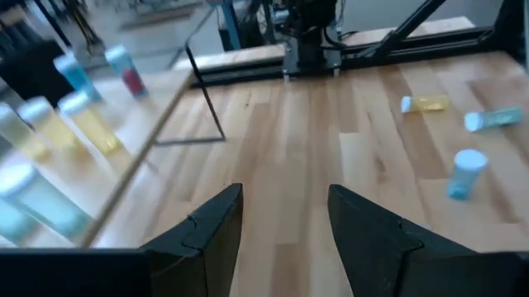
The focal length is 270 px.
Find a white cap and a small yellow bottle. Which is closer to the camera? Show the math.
White cap: pixel (471, 160), depth ~ 27.7 cm
Small yellow bottle: pixel (421, 103), depth ~ 43.0 cm
Compare the depths: 27.7 < 43.0
Answer: white cap
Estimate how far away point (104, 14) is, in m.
5.144
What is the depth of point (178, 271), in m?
0.043
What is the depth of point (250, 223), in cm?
35.3
